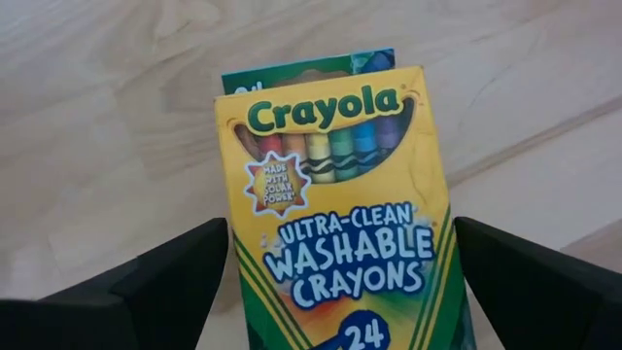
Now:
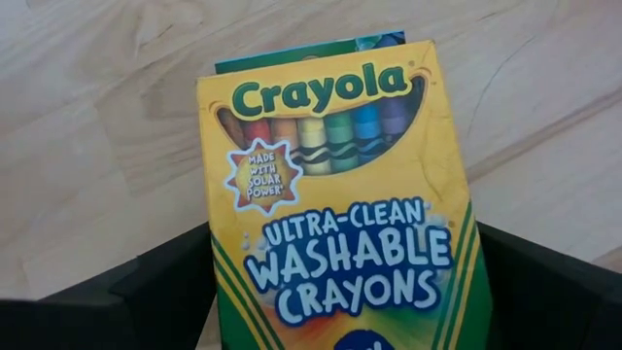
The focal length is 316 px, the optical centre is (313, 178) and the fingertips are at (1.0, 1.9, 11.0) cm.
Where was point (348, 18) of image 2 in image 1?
[353, 30]
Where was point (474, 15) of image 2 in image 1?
[467, 37]
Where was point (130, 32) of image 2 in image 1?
[149, 26]
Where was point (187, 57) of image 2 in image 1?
[204, 55]
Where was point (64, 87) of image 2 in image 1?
[86, 75]
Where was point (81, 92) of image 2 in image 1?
[100, 80]
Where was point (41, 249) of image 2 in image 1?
[66, 225]
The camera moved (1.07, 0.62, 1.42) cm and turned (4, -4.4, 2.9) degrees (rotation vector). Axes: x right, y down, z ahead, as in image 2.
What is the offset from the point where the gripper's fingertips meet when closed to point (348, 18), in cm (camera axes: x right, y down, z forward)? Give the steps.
In image 1: (353, 30)
Lens distortion: small
Corrected for the turn = (353, 30) rotated by (-4, 4.4, -2.9) degrees = (369, 52)
Parallax in y = 52 − 18 = 34 px
Pixels from centre = 52 − 178 = -126 px
Depth = (focal length × move down − pixels from centre × move ahead) / parallax = (316 × 0.62 − (-126) × 1.42) / 34 = (195.92 − (-178.92)) / 34 = 374.84 / 34 = 11.0 cm
Right of the camera = (x − centre x) × depth / focal length = (348 − 313) × 11.0 / 316 = 1.2 cm
Down from the camera = (y − centre y) × depth / focal length = (18 − 178) × 11.0 / 316 = -5.6 cm
From the fingertips = (right, down, depth) − fingertips = (1.2, -5.6, 11.0) − (1.0, 1.9, 11.0) = (0.2, -7.5, 0.0) cm
Is that point where the fingertips would close? no
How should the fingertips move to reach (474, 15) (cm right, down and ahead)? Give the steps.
In image 1: (467, 37)
Lens distortion: small
Corrected for the turn = (467, 37) rotated by (-4, 4.4, -2.9) degrees = (486, 49)
Parallax in y = 49 − 15 = 34 px
Pixels from centre = 49 − 178 = -129 px
Depth = (focal length × move down − pixels from centre × move ahead) / parallax = (316 × 0.62 − (-129) × 1.42) / 34 = (195.92 − (-183.18)) / 34 = 379.1 / 34 = 11.2 cm
Right of the camera = (x − centre x) × depth / focal length = (474 − 313) × 11.2 / 316 = 5.7 cm
Down from the camera = (y − centre y) × depth / focal length = (15 − 178) × 11.2 / 316 = -5.8 cm
From the fingertips = (right, down, depth) − fingertips = (5.7, -5.8, 11.2) − (1.0, 1.9, 11.0) = (4.7, -7.7, 0.2) cm
Is that point where the fingertips would close? no
